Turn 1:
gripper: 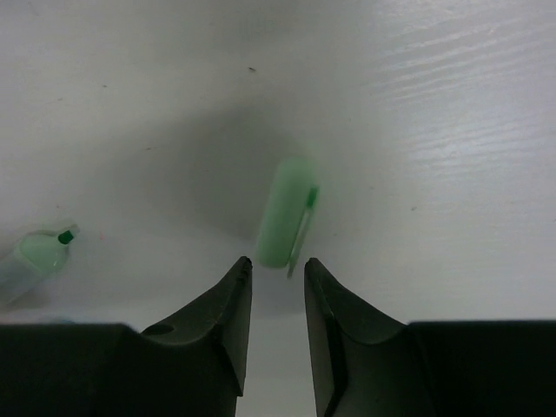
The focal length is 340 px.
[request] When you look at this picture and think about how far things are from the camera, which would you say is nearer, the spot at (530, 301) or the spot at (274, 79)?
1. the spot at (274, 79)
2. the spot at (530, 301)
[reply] 1
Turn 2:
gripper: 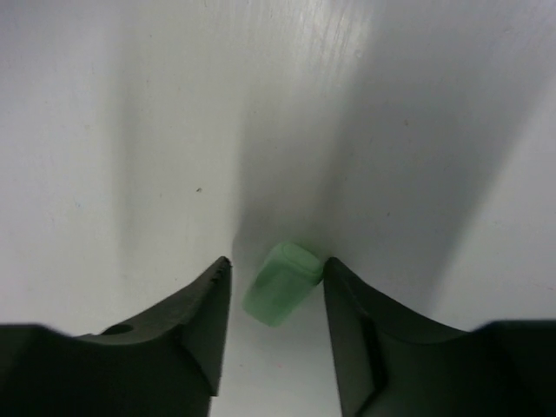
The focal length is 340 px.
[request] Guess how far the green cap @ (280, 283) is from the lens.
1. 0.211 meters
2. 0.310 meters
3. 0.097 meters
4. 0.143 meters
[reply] 4
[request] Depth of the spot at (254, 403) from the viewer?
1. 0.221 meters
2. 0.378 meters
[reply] 1
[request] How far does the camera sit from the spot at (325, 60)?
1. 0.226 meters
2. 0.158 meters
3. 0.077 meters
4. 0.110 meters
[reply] 4
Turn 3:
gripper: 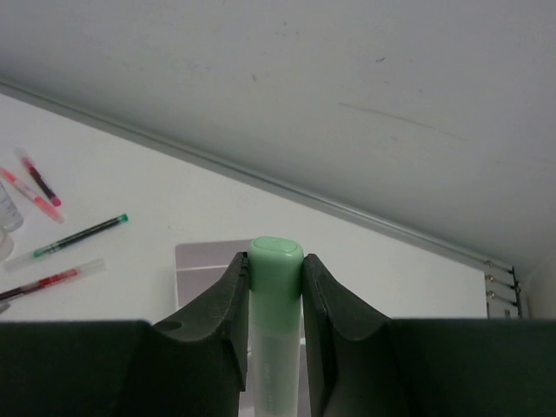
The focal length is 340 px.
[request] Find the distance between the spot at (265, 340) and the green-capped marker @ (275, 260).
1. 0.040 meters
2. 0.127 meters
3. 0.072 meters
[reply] 1
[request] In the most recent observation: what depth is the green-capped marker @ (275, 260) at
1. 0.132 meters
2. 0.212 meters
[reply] 1
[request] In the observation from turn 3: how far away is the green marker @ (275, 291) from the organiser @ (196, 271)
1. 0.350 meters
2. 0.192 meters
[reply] 2
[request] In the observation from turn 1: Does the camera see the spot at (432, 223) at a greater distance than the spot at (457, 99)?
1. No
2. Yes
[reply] 2
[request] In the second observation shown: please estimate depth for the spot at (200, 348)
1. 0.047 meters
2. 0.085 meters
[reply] 2
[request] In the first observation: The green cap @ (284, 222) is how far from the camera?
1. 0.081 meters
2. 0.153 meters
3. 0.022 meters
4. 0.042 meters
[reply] 2
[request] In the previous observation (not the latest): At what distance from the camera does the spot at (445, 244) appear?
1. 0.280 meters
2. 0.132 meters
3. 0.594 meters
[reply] 2
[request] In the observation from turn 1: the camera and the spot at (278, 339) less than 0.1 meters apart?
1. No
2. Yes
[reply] 1
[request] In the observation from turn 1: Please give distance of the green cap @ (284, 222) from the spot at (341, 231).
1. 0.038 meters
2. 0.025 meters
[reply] 2
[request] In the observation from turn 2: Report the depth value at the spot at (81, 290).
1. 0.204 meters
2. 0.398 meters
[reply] 1
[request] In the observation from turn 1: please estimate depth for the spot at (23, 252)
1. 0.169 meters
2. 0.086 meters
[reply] 1
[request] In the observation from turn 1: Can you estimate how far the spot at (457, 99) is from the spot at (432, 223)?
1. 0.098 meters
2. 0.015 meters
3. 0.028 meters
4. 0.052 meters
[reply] 4
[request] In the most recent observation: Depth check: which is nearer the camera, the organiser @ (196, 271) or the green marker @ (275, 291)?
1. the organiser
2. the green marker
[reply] 2
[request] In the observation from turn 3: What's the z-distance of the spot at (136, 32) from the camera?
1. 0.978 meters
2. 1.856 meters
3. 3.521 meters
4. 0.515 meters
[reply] 4
